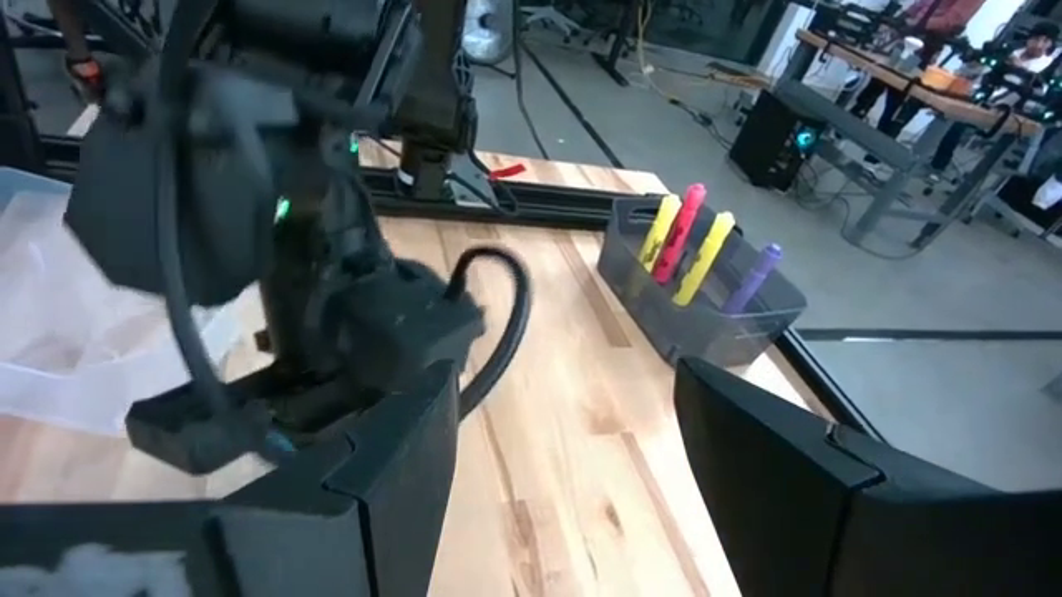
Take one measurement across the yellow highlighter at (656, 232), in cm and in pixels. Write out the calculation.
Actual size ≈ 7.8 cm
Endpoints: (642, 266), (674, 195)
Size in the image = √((674 − 642)² + (266 − 195)²) = 78 px
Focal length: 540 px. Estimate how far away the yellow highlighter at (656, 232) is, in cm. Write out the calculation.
Depth = focal length × actual size ÷ size in the image = 540 × 7.8 ÷ 78 = 54.0 cm
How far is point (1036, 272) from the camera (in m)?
3.536
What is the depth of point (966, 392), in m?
2.235
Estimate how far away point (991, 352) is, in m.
2.557
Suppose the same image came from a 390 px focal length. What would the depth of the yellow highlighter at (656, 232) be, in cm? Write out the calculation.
Depth = focal length × actual size ÷ size in the image = 390 × 7.8 ÷ 78 = 39.0 cm
